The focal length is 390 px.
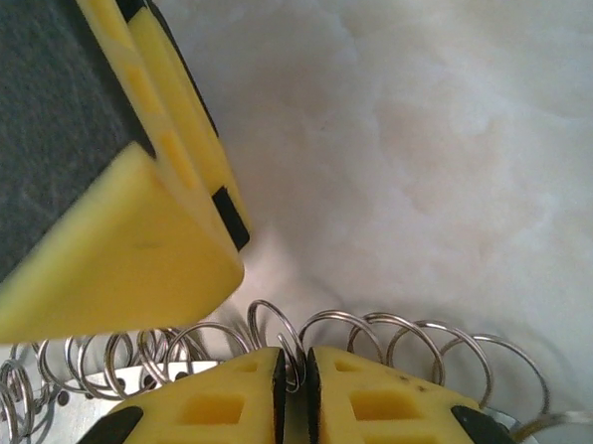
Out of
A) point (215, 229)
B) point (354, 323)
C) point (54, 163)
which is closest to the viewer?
point (54, 163)

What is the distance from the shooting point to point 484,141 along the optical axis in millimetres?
101

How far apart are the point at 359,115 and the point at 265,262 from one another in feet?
0.163

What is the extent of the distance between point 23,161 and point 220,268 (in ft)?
0.111

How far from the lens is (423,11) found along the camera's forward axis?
115 millimetres

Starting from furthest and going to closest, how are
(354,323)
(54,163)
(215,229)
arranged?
1. (354,323)
2. (215,229)
3. (54,163)

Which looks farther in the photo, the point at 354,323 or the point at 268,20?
the point at 268,20

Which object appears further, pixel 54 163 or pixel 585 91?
pixel 585 91

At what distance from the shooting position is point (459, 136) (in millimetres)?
103

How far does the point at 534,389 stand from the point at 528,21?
95 millimetres

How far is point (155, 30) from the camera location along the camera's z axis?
0.091 m

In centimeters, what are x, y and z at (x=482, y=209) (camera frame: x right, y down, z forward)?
(4.6, -0.3, 9.7)

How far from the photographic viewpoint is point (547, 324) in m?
0.088

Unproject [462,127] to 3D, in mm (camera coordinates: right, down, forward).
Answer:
(44, -25, 103)

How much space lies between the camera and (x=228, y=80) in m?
0.127

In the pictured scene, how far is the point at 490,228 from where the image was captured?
0.096 meters

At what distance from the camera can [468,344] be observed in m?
0.090

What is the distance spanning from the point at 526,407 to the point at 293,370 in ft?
0.175

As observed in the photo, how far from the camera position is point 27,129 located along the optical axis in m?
0.042

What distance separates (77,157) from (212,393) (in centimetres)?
4.7

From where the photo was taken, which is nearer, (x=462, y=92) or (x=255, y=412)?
(x=255, y=412)

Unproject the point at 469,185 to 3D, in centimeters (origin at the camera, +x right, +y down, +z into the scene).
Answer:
(4.4, -0.9, 9.9)

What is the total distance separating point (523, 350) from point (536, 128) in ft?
0.179
